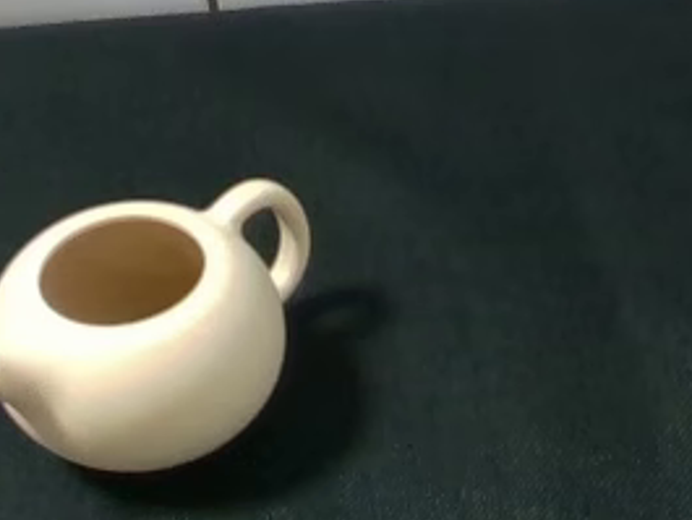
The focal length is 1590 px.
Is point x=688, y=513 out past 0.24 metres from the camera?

yes

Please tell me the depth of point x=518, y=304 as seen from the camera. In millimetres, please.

533 millimetres

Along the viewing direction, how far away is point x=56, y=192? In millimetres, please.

591 millimetres

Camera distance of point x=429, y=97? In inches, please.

24.4 inches

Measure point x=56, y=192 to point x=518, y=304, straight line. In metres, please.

0.175 metres

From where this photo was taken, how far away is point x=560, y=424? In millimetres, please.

492 millimetres

